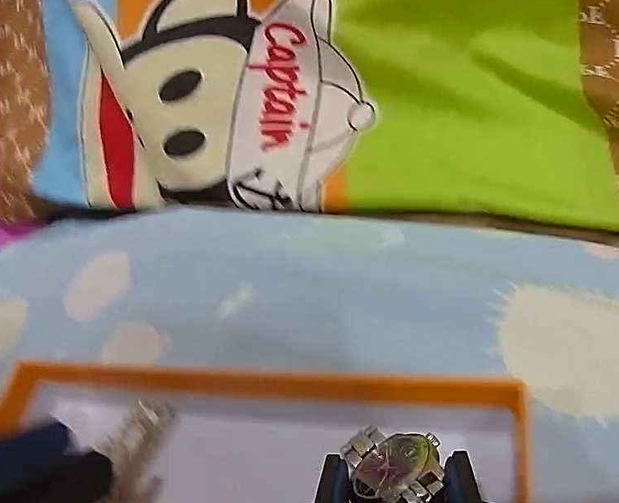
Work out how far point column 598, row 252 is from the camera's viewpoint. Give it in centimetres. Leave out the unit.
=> 19.8
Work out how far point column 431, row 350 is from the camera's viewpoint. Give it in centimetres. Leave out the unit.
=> 18.2
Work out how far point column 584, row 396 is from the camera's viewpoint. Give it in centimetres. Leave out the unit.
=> 15.1
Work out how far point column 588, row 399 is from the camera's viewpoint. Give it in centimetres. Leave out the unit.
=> 14.9
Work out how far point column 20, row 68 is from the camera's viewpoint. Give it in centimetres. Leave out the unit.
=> 40.4
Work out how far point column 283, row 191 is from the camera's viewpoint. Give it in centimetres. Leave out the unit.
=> 29.3
